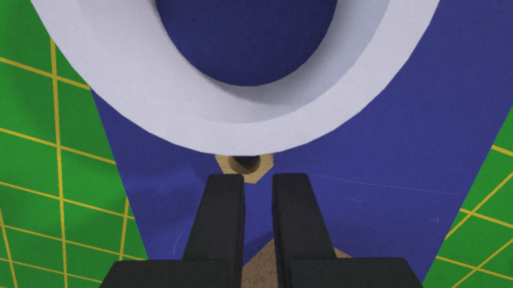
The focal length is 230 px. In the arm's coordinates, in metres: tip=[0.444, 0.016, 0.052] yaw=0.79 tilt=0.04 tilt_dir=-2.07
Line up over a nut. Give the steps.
Nut: at (246, 166)
Spot straight below the gripper: (260, 143)
Offset right in the image ≈ -0.008 m
Offset up in the image ≈ -0.011 m
Image right, in the arm's axes = (cos(yaw), sin(yaw)) = (cos(0.79), sin(0.79)) = (0.704, 0.710)
Image up, in the arm's axes = (-sin(yaw), cos(yaw)) = (-0.710, 0.704)
Move = offset right * image right + offset up * image up = -0.008 * (0.704, 0.710) + (-0.011) * (-0.710, 0.704) = (0.002, -0.013) m
Goal = tip + move = (0.444, 0.016) + (0.002, -0.013) = (0.446, 0.003) m
Distance to move = sqrt(0.002^2 + (-0.013)^2) = 0.013 m
Lined up already (within 0.02 m)? 0.013 < 0.02, so yes
